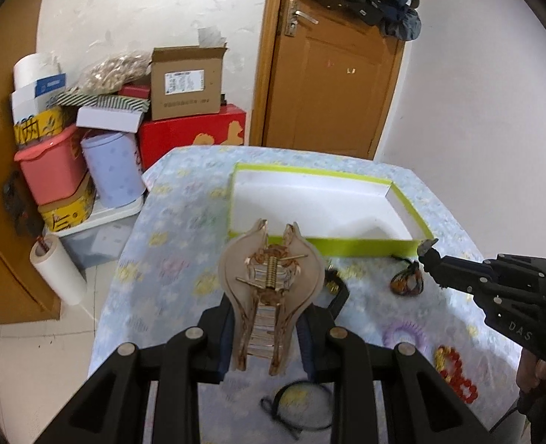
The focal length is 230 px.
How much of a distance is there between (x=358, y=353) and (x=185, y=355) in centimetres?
5.4

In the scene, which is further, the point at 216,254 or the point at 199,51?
the point at 199,51

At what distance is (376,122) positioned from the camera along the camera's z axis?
1.280 m

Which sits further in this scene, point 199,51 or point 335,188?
point 199,51

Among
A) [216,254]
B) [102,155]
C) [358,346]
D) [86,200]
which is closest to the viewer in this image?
[358,346]

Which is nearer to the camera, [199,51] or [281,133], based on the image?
[199,51]

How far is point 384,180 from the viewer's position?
37.4cm

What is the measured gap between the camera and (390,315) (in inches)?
8.15

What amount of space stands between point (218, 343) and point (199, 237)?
20.0 centimetres

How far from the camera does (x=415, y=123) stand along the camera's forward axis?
3.808 ft

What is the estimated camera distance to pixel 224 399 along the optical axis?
0.132m

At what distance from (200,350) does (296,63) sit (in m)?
1.075

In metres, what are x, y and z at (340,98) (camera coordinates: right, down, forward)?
(0.360, -0.654, 1.053)

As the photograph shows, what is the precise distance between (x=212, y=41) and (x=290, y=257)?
77.4cm

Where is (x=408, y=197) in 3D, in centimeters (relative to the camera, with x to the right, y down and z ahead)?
(28.0, -5.3, 41.6)

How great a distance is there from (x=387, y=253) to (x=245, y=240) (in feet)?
0.744

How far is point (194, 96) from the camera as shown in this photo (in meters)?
0.664

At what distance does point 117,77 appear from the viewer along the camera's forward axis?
1.462ft

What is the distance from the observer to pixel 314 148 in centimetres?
120.4

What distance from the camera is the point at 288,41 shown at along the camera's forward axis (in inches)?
29.35

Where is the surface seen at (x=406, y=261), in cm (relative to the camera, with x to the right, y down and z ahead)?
(17.8, 5.0, 26.5)

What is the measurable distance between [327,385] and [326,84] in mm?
1171

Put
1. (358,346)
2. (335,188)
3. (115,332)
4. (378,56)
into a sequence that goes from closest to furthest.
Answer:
(358,346)
(115,332)
(335,188)
(378,56)
